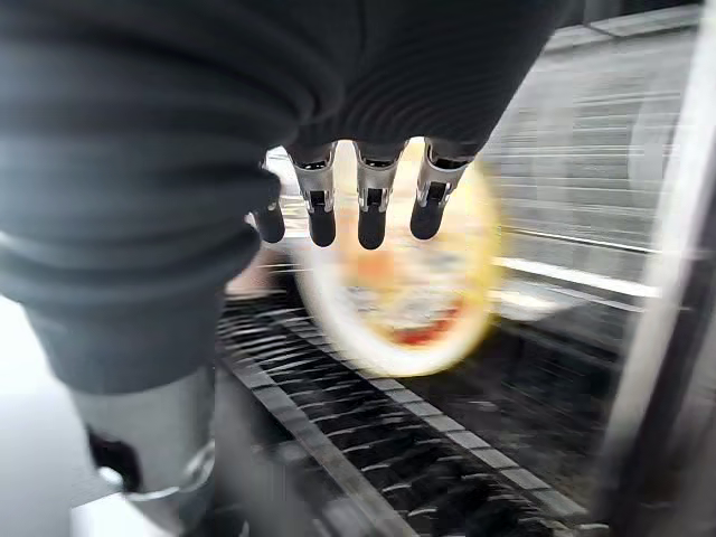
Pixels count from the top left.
Operator: Camera-wise, point (88, 363) or point (639, 509), which is closer?
Robot: Point (88, 363)
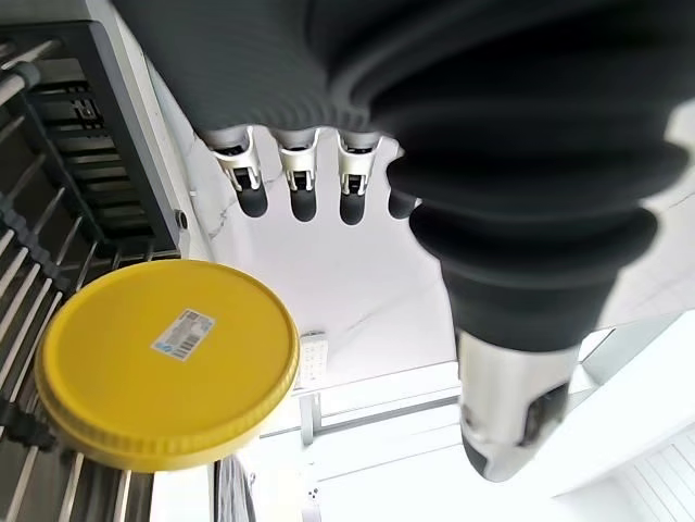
Operator: Camera-wise, point (392, 162) or point (152, 384), which is closer?
Robot: Point (392, 162)
